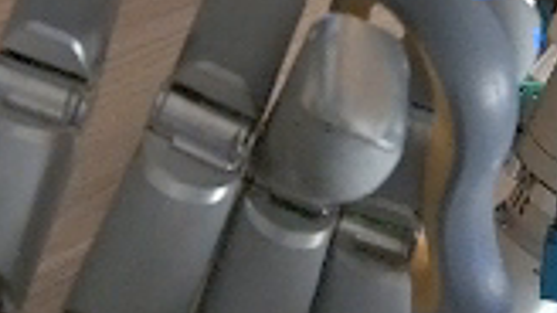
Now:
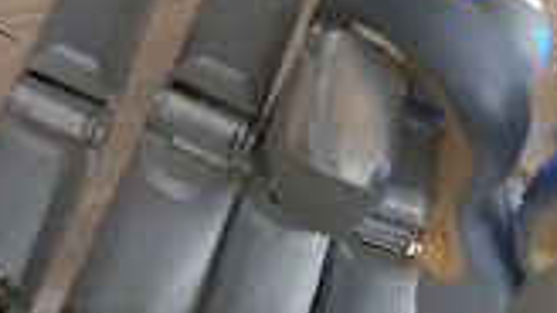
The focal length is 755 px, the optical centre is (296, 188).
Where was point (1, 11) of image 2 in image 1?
out of view
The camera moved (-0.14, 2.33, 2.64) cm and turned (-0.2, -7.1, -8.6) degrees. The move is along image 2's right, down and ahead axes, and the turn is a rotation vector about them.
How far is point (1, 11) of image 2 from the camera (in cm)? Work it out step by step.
Match in image 1: out of view, so can't triangulate
Depth ≈ 32.5 cm
